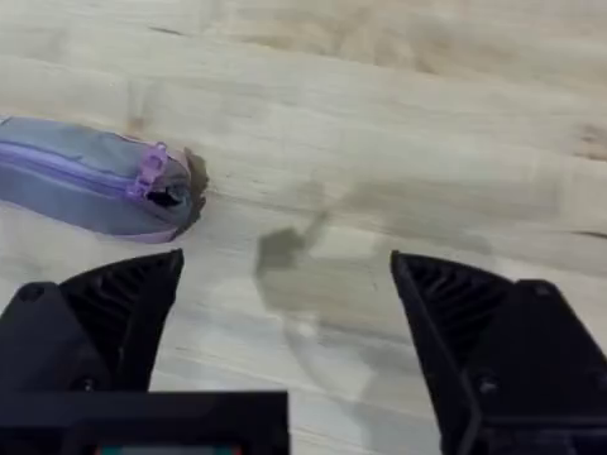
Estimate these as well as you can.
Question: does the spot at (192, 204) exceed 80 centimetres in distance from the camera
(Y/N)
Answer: N

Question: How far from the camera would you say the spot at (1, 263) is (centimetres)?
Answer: approximately 41.9 centimetres

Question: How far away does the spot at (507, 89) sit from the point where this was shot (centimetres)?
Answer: approximately 38.1 centimetres

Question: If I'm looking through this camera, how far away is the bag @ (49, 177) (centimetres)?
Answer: approximately 32.0 centimetres

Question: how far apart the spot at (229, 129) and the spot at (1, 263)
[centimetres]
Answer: approximately 24.9 centimetres

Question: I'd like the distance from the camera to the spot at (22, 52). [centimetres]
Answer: approximately 40.8 centimetres

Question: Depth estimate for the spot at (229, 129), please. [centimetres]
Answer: approximately 39.9 centimetres

